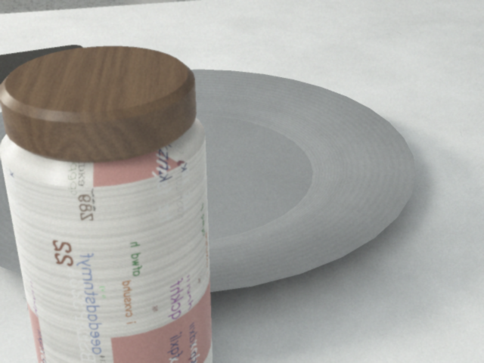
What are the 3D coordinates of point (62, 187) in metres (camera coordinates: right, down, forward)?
(-0.049, 0.002, 0.204)

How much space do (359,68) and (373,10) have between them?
0.149 meters

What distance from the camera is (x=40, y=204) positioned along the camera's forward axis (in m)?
0.210

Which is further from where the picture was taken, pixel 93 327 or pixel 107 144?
pixel 93 327

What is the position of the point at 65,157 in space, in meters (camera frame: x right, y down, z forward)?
(-0.047, -0.006, 0.202)

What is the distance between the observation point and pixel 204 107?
481 mm

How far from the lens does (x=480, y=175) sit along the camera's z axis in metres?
0.415

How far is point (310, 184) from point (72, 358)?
0.631 feet

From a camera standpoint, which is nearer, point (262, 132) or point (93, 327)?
point (93, 327)

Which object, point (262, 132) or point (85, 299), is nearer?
point (85, 299)

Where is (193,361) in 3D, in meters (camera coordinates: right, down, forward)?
(-0.016, 0.060, 0.251)

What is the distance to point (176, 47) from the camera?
1.972 ft

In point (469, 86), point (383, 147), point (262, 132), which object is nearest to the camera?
point (383, 147)

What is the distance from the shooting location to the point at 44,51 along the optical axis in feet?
1.866

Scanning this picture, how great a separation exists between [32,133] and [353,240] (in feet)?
0.565

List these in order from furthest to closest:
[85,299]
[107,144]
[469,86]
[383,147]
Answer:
[469,86] > [383,147] > [85,299] > [107,144]

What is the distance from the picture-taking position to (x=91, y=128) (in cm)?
19.8

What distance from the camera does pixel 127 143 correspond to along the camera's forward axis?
7.96 inches

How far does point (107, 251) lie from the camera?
0.214m

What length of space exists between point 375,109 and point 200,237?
0.932 feet

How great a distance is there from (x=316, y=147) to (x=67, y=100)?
9.59 inches

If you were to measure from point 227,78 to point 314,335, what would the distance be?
247mm

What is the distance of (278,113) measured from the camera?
467mm
